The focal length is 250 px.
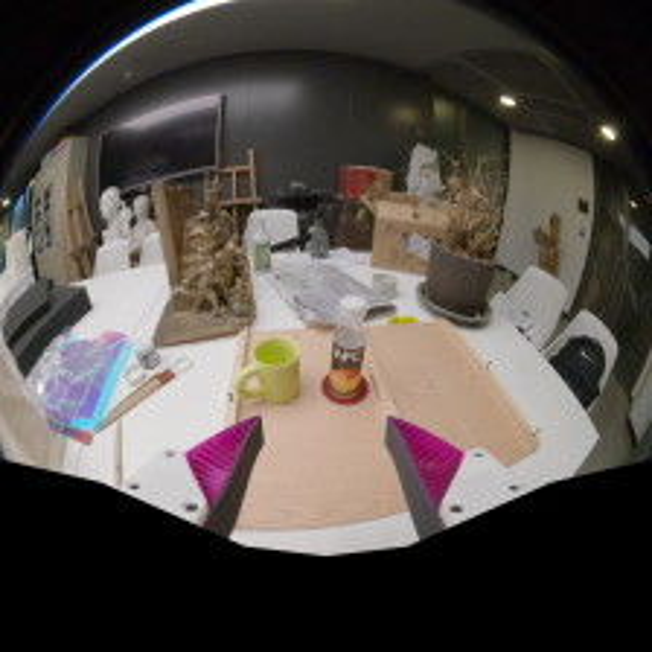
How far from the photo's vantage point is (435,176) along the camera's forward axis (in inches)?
77.90

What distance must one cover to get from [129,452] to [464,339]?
79.5 centimetres

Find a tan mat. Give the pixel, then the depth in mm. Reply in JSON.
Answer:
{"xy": [350, 408], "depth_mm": 434}

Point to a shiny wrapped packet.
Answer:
(82,379)

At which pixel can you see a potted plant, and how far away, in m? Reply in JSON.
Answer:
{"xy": [461, 269], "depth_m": 0.615}

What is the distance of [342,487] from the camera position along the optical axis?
309mm

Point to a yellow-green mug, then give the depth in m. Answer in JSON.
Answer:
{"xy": [269, 371], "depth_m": 0.384}

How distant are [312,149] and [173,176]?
1386 mm

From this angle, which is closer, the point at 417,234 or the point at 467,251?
the point at 467,251

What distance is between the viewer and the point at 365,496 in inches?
11.65

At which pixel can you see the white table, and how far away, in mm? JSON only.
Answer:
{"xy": [161, 423], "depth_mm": 364}

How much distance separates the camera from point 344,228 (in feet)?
6.634

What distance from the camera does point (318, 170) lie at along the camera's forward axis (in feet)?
7.156

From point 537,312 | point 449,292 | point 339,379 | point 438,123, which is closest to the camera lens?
point 339,379

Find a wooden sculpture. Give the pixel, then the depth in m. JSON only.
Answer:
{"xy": [211, 269], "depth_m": 0.559}

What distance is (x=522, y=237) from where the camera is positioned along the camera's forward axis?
292.2 cm

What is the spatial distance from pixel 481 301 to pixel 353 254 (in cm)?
63.3

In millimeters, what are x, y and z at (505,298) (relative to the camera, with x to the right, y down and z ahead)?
(1148, -170, 1345)

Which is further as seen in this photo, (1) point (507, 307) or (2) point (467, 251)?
(1) point (507, 307)

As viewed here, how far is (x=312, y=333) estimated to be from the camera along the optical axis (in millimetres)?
619

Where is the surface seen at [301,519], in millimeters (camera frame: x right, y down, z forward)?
(-35, 260, 263)

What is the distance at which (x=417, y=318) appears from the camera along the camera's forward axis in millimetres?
705

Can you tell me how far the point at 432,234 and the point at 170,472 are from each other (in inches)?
40.44
